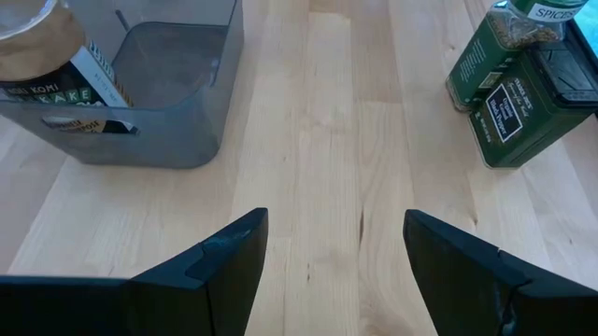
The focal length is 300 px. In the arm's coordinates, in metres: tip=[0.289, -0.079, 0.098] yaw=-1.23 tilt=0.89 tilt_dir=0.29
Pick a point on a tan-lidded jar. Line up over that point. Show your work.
Tan-lidded jar: pixel (42, 46)
Going straight down, the gripper lands at: (307, 284)
Error right in the picture ~ -0.147 m
Error up in the picture ~ 0.098 m
Picture right, in the arm's axes = (cos(yaw), sin(yaw)) = (cos(-1.23), sin(-1.23)) = (0.334, -0.942)
Picture up, in the arm's axes = (-sin(yaw), cos(yaw)) = (0.942, 0.334)
Move = error right * picture right + error up * picture up = -0.147 * (0.334, -0.942) + 0.098 * (0.942, 0.334) = (0.043, 0.171) m
New position = tip + move = (0.289, -0.079) + (0.043, 0.171) = (0.332, 0.092) m
Distance to move = sqrt(0.043**2 + 0.171**2) = 0.176 m
Lined up before moving (within 0.02 m)? 0.176 >= 0.02, so no
